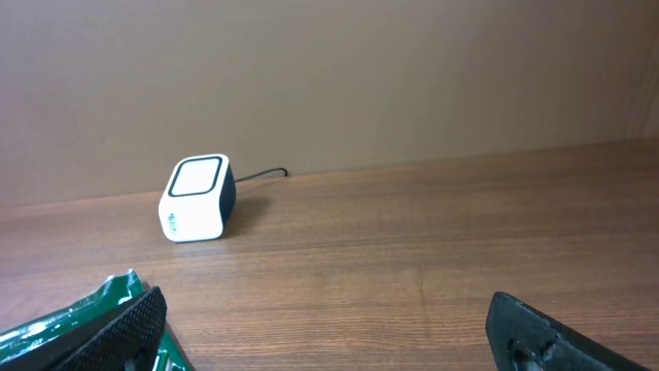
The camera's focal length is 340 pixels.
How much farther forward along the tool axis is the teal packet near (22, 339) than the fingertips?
16.0 cm.
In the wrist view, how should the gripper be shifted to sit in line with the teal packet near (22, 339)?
Needs 30.1 cm left and 20.4 cm down to point at the teal packet near (22, 339).
